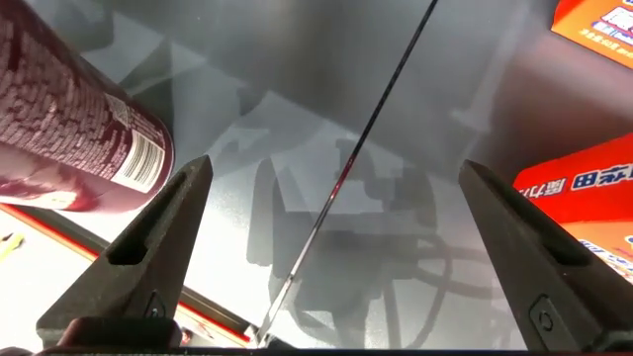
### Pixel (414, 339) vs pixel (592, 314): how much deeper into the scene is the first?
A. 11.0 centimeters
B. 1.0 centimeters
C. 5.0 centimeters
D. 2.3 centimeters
A

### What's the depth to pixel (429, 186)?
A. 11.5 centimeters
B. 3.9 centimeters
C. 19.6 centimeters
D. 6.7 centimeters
C

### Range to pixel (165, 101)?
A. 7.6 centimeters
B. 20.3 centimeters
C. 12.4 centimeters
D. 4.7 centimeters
B

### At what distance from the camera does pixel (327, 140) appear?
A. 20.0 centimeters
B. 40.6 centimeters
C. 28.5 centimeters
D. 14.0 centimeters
A

